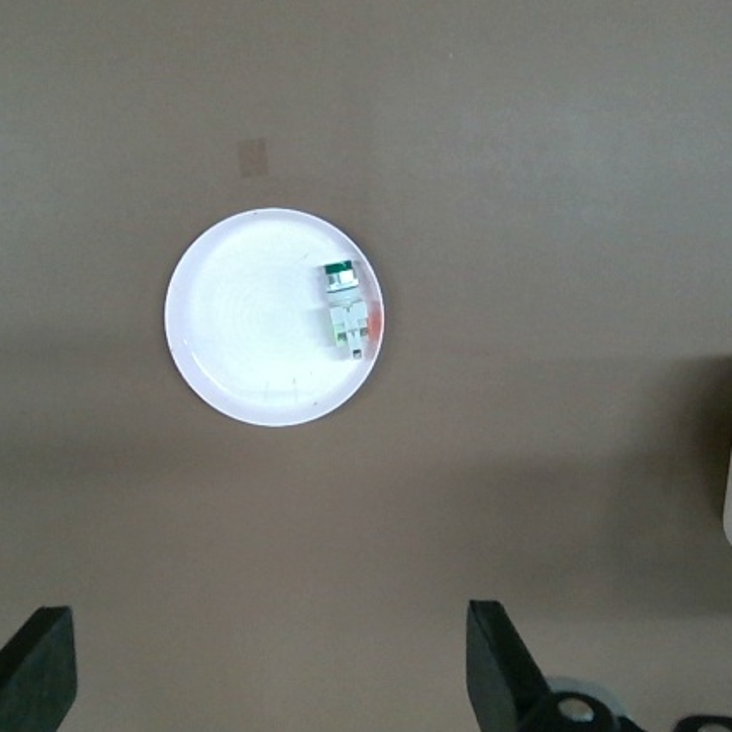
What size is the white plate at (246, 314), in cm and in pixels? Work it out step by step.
Real size ≈ 18.6 cm
Edges: (165, 318), (383, 318)
Size in the image = 383 - 165 = 218 px
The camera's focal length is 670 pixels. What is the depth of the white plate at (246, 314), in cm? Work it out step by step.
Distance = focal length × real size / size in the image = 670 × 18.6 / 218 = 57.2 cm
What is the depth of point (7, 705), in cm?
11.8
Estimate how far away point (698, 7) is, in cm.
53.9
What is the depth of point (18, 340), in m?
0.577
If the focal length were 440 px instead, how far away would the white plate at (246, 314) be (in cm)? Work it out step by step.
Distance = focal length × real size / size in the image = 440 × 18.6 / 218 = 37.5 cm
